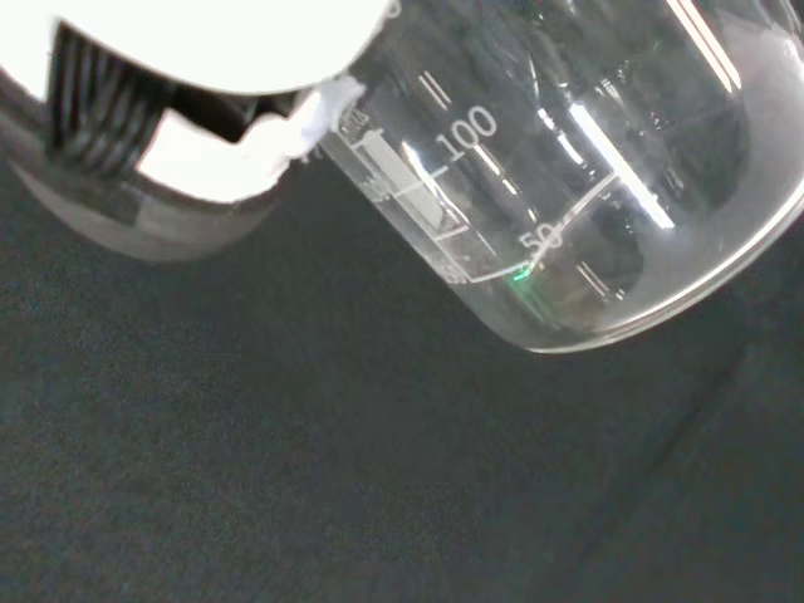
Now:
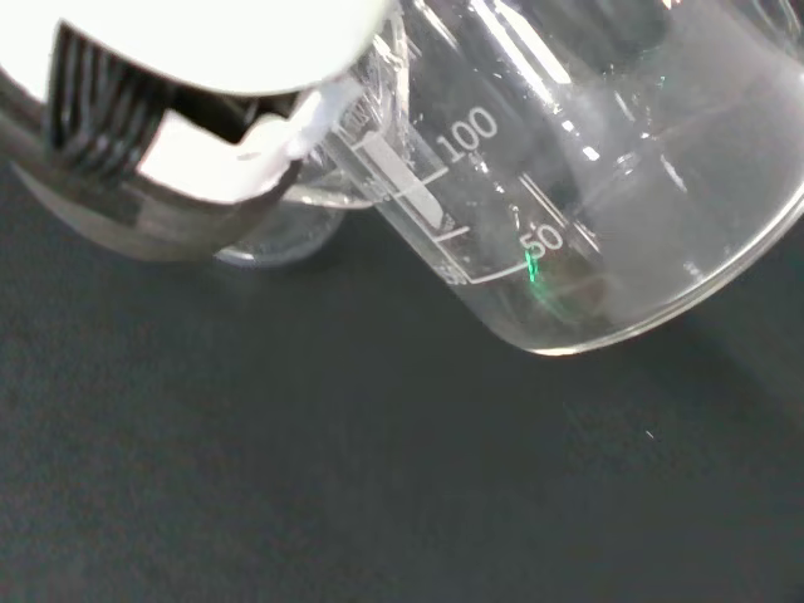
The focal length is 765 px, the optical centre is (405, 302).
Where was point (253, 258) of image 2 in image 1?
hidden
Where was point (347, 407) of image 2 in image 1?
[274, 248]
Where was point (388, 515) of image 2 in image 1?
[319, 352]
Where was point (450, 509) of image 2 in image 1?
[378, 344]
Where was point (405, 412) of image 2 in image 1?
[333, 252]
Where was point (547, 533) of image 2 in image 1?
[467, 362]
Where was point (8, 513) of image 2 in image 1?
out of view
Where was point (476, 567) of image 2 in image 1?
[402, 395]
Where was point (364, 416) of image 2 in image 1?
[292, 257]
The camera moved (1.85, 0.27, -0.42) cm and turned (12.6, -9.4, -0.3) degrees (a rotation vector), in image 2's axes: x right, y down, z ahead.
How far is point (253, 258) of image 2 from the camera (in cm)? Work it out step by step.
Same point in image 1: hidden, so can't triangulate
Depth by eye ~ 26.2 cm
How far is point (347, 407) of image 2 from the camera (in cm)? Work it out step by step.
Same point in image 1: (274, 248)
Lens distortion: small
Without the rotation = (274, 248) rotated by (-12.6, 9.4, 0.3) degrees = (401, 417)
Shift in x = 401 - 347 = 54 px
Pixels from centre = 401 - 405 = -4 px
Depth = (focal length * move right - pixels from centre * move ahead) / shift = (765 * 1.85 - (-4) * (-0.42)) / 54 = (1415.25 - 1.68) / 54 = 1413.57 / 54 = 26.2 cm
